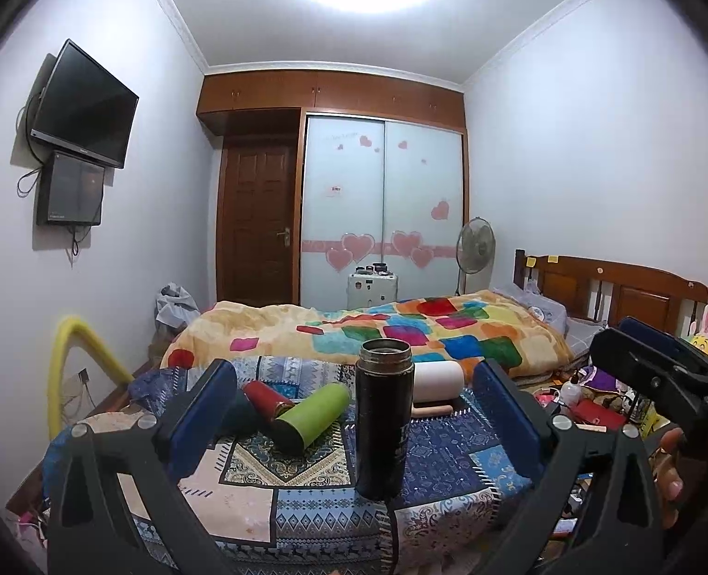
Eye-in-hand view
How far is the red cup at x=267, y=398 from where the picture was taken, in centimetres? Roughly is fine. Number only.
46
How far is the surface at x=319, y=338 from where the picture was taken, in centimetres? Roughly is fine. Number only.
90
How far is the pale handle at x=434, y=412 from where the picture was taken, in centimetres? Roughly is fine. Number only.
49
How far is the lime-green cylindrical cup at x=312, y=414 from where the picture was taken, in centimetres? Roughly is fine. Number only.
42
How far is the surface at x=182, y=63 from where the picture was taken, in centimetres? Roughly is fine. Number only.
142
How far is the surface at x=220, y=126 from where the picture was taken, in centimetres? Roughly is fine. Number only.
234
